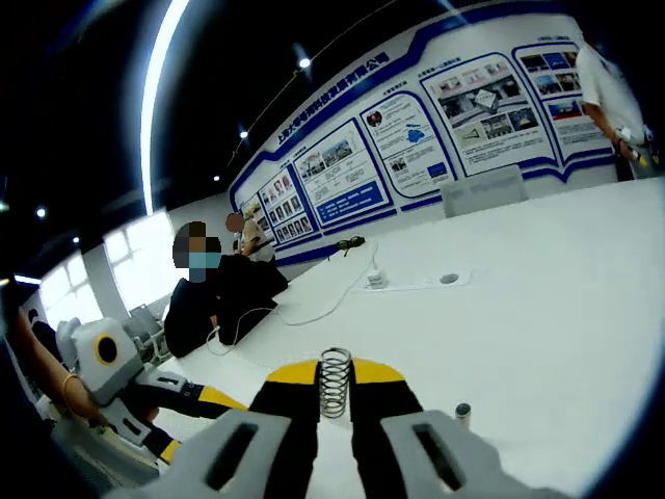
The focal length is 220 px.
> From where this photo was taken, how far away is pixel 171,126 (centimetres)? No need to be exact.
200 centimetres
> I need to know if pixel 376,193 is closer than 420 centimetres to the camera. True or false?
true
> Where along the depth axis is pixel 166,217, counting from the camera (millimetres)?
3547 millimetres
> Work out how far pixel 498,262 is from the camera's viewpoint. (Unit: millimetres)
358 millimetres
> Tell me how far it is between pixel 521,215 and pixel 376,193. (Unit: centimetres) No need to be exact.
191 centimetres
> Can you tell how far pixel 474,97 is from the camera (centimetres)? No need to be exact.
123 centimetres
